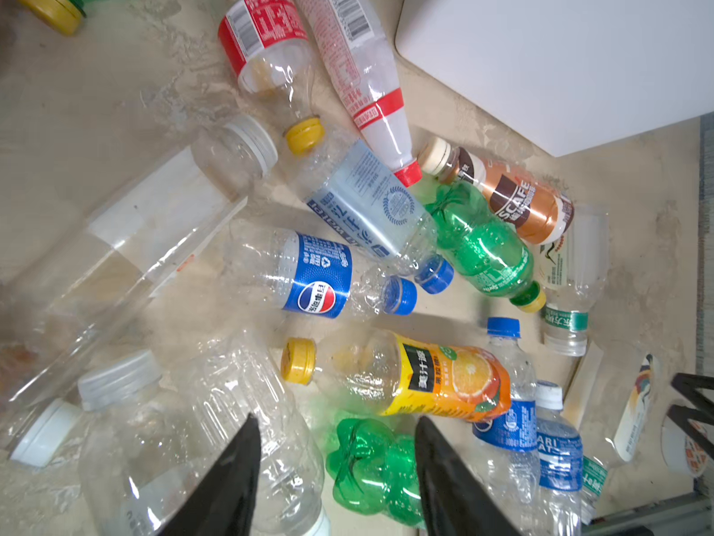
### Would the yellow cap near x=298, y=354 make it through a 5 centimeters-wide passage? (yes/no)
Yes

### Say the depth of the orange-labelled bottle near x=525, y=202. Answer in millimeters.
Around 288 millimeters.

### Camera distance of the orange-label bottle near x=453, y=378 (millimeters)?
The camera is 245 millimeters from the orange-label bottle near x=453, y=378.

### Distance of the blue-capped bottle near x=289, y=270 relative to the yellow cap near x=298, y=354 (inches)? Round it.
About 2 inches apart.

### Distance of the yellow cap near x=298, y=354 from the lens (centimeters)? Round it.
The camera is 21 centimeters from the yellow cap near x=298, y=354.

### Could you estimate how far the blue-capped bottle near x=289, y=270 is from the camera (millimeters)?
Maybe 196 millimeters.

